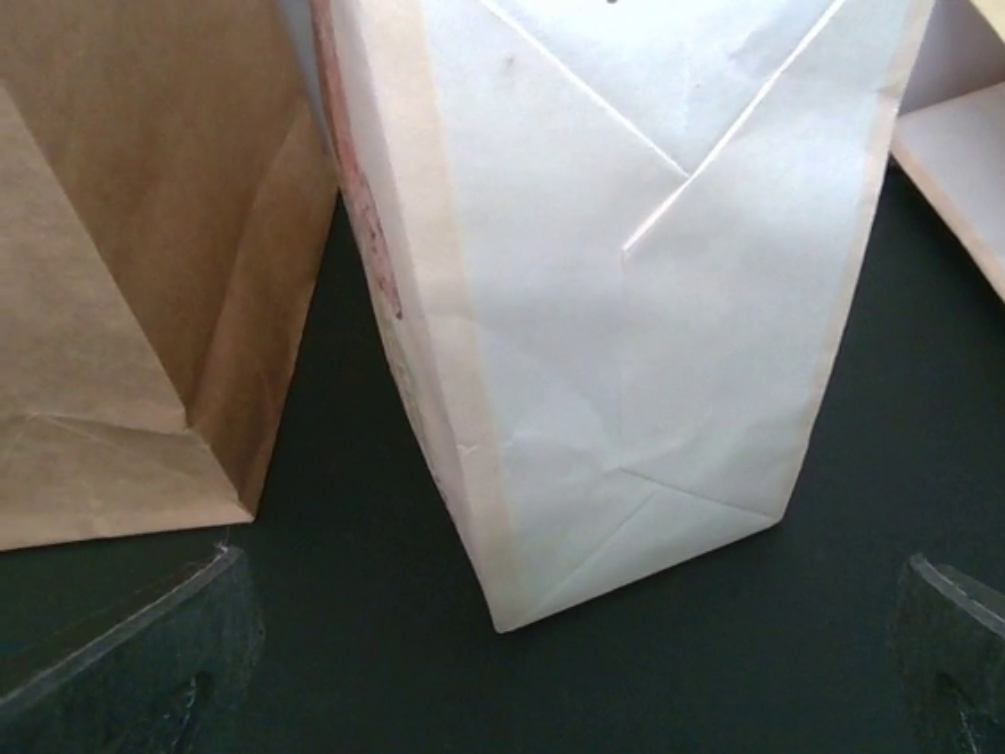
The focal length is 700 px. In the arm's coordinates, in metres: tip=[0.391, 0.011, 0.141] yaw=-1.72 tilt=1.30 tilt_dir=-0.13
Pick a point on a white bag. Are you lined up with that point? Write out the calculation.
White bag: pixel (618, 137)
Spot straight below the gripper: below the picture
Offset right in the picture ≈ 0.009 m
Offset up in the picture ≈ 0.074 m
Picture right, in the arm's axes = (cos(yaw), sin(yaw)) = (cos(-1.72), sin(-1.72)) = (-0.149, -0.989)
Picture up, in the arm's axes = (-sin(yaw), cos(yaw)) = (0.989, -0.149)
Move = offset right × picture right + offset up × picture up = 0.009 × (-0.149, -0.989) + 0.074 × (0.989, -0.149) = (0.072, -0.020) m
Target = tip + move = (0.391, 0.011) + (0.072, -0.020) = (0.463, -0.009) m
Distance to move = √(0.072² + (-0.020)²) = 0.075 m
Lined up (within 0.02 m)? 0.075 ≥ 0.02, so no
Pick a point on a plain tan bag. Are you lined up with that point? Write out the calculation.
Plain tan bag: pixel (168, 182)
Spot straight below the gripper: below the picture
Offset right in the picture ≈ -0.136 m
Offset up in the picture ≈ 0.159 m
Picture right, in the arm's axes = (cos(yaw), sin(yaw)) = (cos(-1.72), sin(-1.72)) = (-0.149, -0.989)
Picture up, in the arm's axes = (-sin(yaw), cos(yaw)) = (0.989, -0.149)
Move = offset right × picture right + offset up × picture up = -0.136 × (-0.149, -0.989) + 0.159 × (0.989, -0.149) = (0.178, 0.111) m
Target = tip + move = (0.391, 0.011) + (0.178, 0.111) = (0.569, 0.122) m
Distance to move = √(0.178² + 0.111²) = 0.210 m
Lined up (within 0.02 m)? 0.210 ≥ 0.02, so no
